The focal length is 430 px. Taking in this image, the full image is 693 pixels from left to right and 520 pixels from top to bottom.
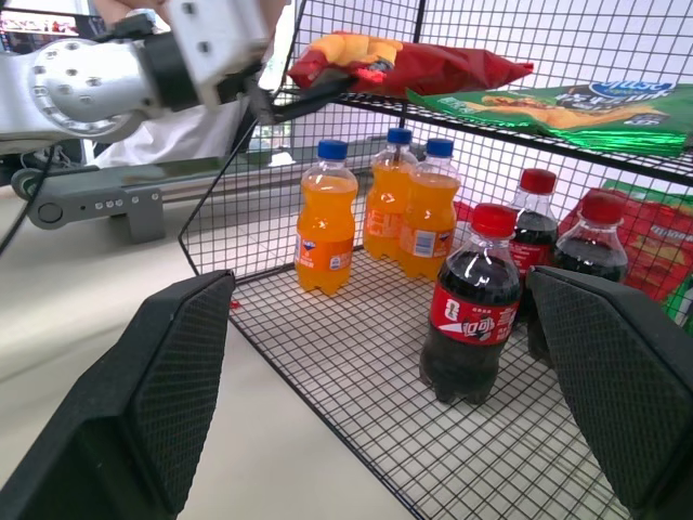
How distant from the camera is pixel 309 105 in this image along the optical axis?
339mm

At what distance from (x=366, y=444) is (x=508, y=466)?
0.097 metres

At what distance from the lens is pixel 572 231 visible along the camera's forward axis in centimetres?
35.7

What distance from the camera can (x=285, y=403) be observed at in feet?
1.043

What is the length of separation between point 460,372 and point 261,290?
0.227 meters

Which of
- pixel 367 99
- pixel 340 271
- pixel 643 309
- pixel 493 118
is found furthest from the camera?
pixel 340 271

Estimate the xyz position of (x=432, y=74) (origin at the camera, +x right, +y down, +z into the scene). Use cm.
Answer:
(7.0, -14.2, 33.1)

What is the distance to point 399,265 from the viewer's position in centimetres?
52.2

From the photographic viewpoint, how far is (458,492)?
0.265 meters

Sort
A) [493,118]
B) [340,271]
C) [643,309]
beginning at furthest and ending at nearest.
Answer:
[340,271] > [493,118] > [643,309]

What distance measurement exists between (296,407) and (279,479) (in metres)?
0.059

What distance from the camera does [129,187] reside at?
1.611 feet

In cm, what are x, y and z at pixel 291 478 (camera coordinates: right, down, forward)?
(-3.1, 13.7, 26.2)

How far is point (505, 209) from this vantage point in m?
0.289

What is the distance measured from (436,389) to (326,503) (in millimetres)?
123

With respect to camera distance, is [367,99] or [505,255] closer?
[505,255]

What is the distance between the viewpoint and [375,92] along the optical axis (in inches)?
12.91

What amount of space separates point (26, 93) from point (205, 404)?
259 millimetres

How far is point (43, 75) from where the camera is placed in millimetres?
243

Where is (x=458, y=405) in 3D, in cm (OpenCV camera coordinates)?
(9.1, 11.7, 33.3)

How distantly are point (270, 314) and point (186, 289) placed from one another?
1.122 feet

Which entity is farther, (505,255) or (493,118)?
(505,255)
